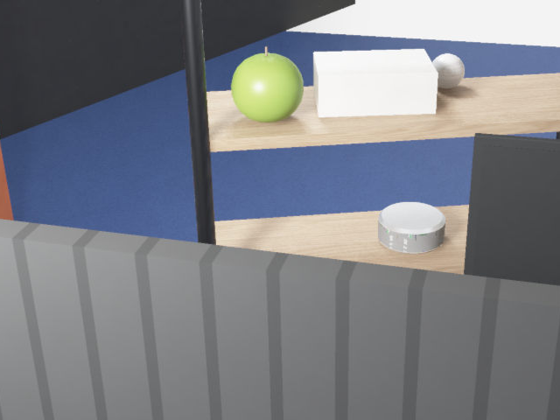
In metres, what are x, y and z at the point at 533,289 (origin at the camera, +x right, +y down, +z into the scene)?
(0.129, 0.040, 0.465)

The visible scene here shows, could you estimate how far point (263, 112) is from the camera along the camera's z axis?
1020 millimetres

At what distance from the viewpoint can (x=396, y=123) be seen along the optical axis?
1043mm

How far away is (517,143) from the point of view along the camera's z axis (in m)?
0.838

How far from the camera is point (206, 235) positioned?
1054 mm

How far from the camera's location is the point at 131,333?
21.01 inches

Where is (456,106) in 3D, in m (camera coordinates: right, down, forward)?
(0.210, -0.123, 1.089)

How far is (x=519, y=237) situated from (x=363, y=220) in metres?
0.371

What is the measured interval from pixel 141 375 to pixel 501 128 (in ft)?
2.057

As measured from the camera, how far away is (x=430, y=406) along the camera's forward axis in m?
0.498

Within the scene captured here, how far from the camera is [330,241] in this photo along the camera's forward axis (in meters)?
1.179

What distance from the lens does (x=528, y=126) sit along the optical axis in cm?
104.3

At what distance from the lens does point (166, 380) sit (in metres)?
0.542

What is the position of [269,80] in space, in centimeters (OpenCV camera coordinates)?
(-1.2, -14.3, 100.7)

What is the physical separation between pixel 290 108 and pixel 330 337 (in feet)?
1.847

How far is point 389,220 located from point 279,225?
0.155 metres
